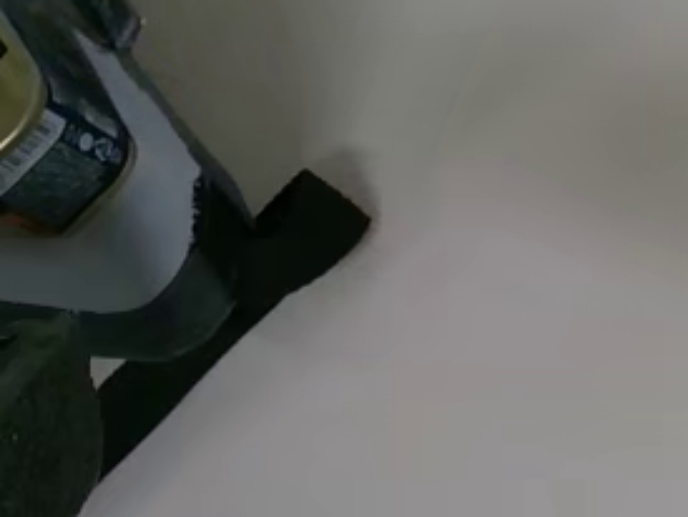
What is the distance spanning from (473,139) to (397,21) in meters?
0.06

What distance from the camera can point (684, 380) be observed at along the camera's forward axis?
0.829ft

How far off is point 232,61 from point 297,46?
2.7 cm

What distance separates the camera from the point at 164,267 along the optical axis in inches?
13.25

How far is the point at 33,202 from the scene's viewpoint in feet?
1.15

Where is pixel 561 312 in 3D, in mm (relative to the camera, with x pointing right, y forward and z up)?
(62, 275, -15)

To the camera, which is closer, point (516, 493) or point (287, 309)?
point (516, 493)

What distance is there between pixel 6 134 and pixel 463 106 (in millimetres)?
145

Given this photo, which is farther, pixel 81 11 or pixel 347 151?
pixel 347 151

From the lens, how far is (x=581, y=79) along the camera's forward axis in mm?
293

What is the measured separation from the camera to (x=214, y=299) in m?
0.31

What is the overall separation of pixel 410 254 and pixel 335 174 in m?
0.04

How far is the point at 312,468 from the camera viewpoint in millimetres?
299

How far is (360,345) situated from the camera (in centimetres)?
30.3

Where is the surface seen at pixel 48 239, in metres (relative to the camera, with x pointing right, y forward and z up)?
(-0.102, 0.366, 0.006)

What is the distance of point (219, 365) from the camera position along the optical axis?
0.33 m

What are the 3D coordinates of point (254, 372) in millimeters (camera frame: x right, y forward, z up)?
(-27, 319, -36)

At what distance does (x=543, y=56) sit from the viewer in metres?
0.30

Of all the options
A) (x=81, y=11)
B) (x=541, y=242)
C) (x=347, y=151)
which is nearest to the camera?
(x=81, y=11)

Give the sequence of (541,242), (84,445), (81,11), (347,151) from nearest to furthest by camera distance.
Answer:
(84,445) < (81,11) < (541,242) < (347,151)

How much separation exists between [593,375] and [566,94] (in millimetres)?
87

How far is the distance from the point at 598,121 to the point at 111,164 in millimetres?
171

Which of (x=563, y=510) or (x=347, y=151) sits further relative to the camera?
(x=347, y=151)
